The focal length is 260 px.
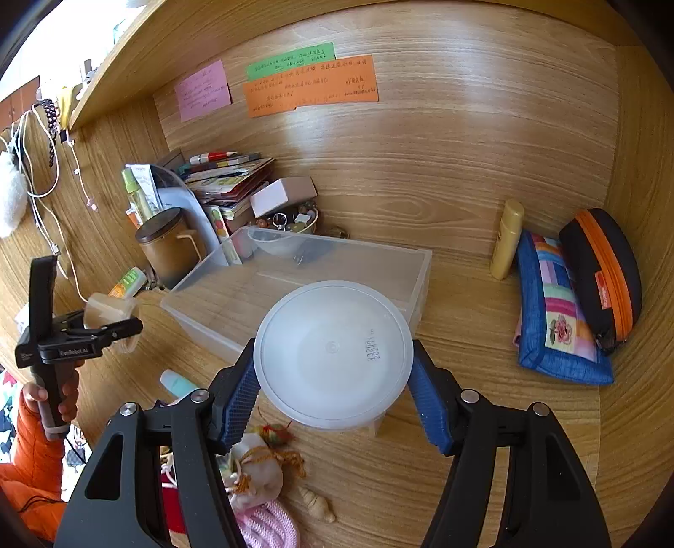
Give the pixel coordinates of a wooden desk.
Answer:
(547, 397)

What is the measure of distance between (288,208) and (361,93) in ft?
0.633

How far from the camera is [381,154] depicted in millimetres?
311

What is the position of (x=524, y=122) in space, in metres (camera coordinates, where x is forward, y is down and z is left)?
(0.195, -0.180, -0.218)

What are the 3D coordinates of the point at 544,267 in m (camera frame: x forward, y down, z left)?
(0.208, -0.014, -0.223)

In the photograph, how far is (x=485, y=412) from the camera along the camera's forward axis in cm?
6.4

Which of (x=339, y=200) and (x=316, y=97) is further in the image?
(x=339, y=200)

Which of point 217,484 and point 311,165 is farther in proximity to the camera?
point 311,165

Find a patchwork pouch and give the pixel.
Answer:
(556, 325)

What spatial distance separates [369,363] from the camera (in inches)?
3.77

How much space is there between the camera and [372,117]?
0.918 feet

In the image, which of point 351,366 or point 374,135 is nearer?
point 351,366

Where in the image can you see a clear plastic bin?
(295, 283)

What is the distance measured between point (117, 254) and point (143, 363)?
271mm

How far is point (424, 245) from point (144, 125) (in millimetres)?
601

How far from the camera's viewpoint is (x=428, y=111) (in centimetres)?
24.6

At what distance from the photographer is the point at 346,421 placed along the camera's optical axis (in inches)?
3.31

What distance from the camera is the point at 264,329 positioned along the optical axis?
104 mm

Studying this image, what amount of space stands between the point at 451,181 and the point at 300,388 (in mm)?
308

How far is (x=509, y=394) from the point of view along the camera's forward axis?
18.8 centimetres
